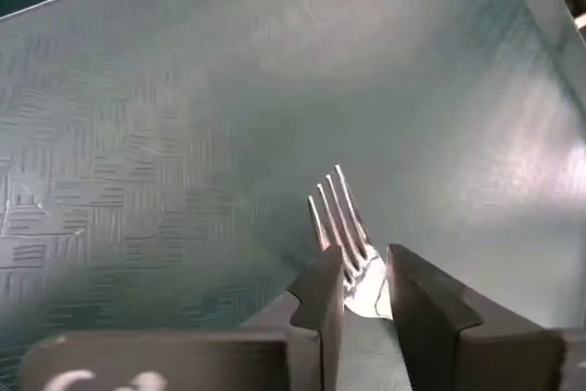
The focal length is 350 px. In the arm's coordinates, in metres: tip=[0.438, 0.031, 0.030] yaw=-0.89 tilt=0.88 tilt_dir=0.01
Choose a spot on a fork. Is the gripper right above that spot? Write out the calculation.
Fork: at (366, 286)
Spot straight below the gripper: (316, 268)
Error right in the picture ≈ 0.021 m
Error up in the picture ≈ -0.006 m
Picture right, in the arm's axes = (cos(yaw), sin(yaw)) = (cos(-0.89), sin(-0.89)) = (0.629, -0.777)
Picture up, in the arm's axes = (-sin(yaw), cos(yaw)) = (0.777, 0.629)
Move = error right × picture right + error up × picture up = 0.021 × (0.629, -0.777) + (-0.006) × (0.777, 0.629) = (0.009, -0.020) m
Target = tip + move = (0.438, 0.031) + (0.009, -0.020) = (0.447, 0.011) m
Distance to move = √(0.009² + (-0.020)²) = 0.022 m
Lined up (within 0.02 m)? 0.022 ≥ 0.02, so no
